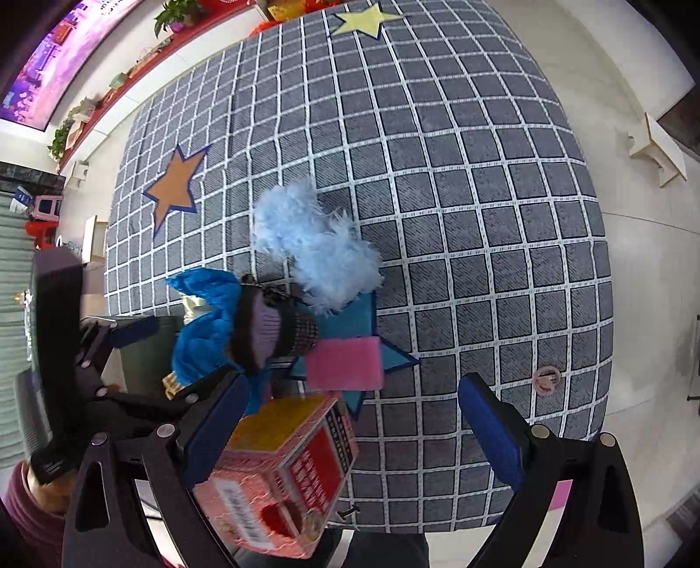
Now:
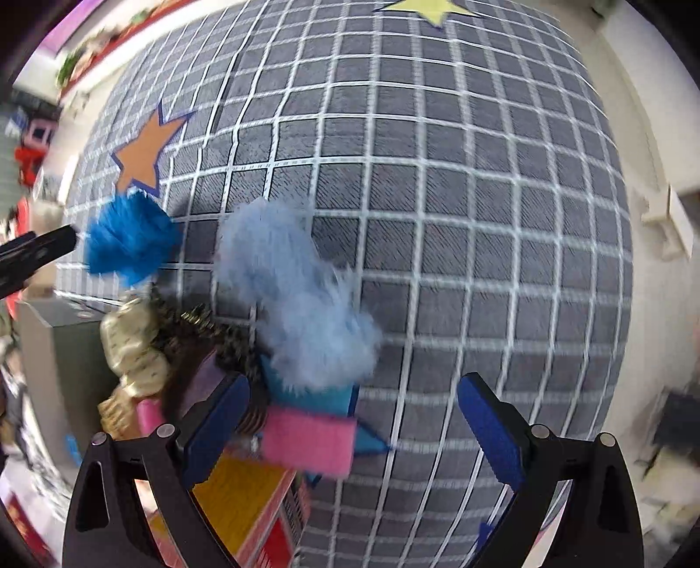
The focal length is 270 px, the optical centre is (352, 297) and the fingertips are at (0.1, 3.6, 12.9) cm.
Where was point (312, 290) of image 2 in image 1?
[324, 233]
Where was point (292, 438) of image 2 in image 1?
[330, 366]
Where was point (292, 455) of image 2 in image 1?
[331, 383]
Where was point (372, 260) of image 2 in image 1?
[365, 212]
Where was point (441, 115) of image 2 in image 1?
[392, 102]
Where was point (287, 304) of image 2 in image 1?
[308, 248]
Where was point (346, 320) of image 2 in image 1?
[350, 244]
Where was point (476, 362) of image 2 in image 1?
[463, 266]
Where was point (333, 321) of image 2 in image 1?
[341, 246]
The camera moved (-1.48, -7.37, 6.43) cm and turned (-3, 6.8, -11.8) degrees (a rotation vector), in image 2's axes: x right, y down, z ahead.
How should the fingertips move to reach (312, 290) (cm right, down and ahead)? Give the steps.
Same point in image 1: (324, 233)
Lens distortion: small
Without the rotation = (324, 233) rotated by (3, -6.8, 11.8) degrees = (306, 209)
Disparity in y = 209 - 290 = -81 px
Pixels from centre = 209 - 297 = -88 px
Depth = (focal length * move down - pixels from centre * move ahead) / disparity = (270 * (-7.37) - (-88) * 6.43) / (-81) = (-1989.9 - (-565.84)) / (-81) = -1424.06 / (-81) = 17.6 cm
Right of the camera = (x - centre x) * depth / focal length = (312 - 352) * 17.6 / 270 = -2.6 cm
Down from the camera = (y - centre y) * depth / focal length = (290 - 297) * 17.6 / 270 = -0.5 cm
Offset = (right, down, depth) - fingertips = (-2.6, -0.5, 17.6) - (0.1, 3.6, 12.9) = (-2.7, -4.1, 4.7) cm
Would closing now pinch that exact spot? no
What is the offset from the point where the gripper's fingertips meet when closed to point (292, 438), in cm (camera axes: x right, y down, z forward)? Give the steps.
Same point in image 1: (330, 366)
Lens distortion: too large to triangulate
Estimated depth: about 19.3 cm
Right of the camera: about -4.9 cm
Down from the camera: about 11.4 cm
Offset = (right, down, depth) - fingertips = (-4.9, 11.4, 19.3) - (0.1, 3.6, 12.9) = (-5.0, 7.8, 6.4) cm
Would closing now pinch that exact spot? no
